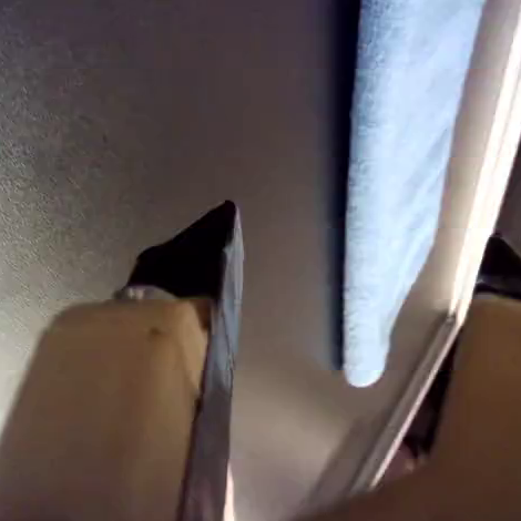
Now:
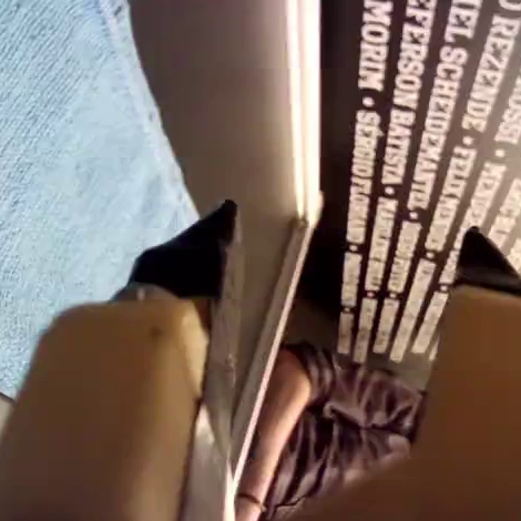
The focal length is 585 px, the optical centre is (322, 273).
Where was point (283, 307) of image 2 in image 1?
[414, 398]
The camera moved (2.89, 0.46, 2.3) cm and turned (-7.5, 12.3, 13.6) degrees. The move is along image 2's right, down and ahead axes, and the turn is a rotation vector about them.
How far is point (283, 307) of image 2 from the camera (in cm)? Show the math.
Same point in image 1: (414, 398)
Lens distortion: small
With the camera's turn undone = (414, 398) rotated by (7.5, -12.3, -13.6) degrees = (305, 309)
Shift in x = 305 - 283 = 22 px
Pixels from centre = 305 - 322 = -17 px
Depth = (focal length * move right - pixels from centre * move ahead) / shift = (585 * 2.89 - (-17) * 2.3) / 22 = (1690.65 - (-39.1)) / 22 = 1729.75 / 22 = 78.6 cm
